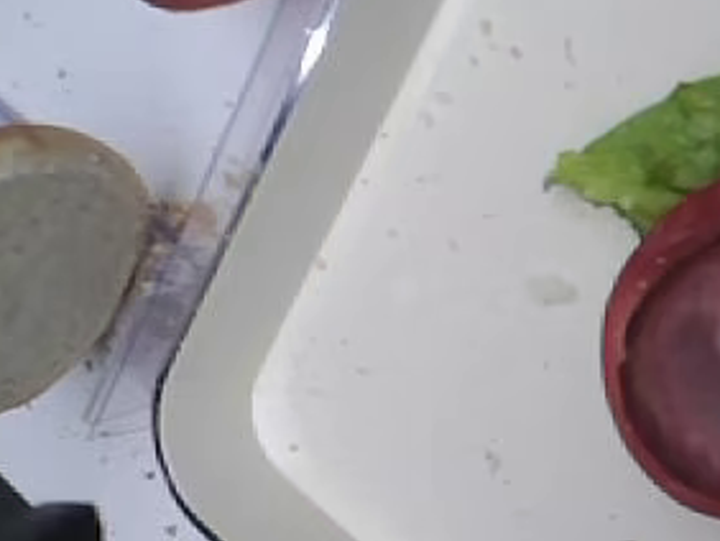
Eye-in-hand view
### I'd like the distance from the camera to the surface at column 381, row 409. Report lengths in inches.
roughly 12.1 in

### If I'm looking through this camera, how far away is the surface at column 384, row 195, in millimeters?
roughly 299 mm

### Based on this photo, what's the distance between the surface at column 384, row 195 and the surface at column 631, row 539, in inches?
roughly 3.9 in

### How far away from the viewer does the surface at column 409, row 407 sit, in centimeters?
roughly 30.2 cm

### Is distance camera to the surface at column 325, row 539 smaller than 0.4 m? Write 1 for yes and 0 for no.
1

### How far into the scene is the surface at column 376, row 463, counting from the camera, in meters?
roughly 0.310 m

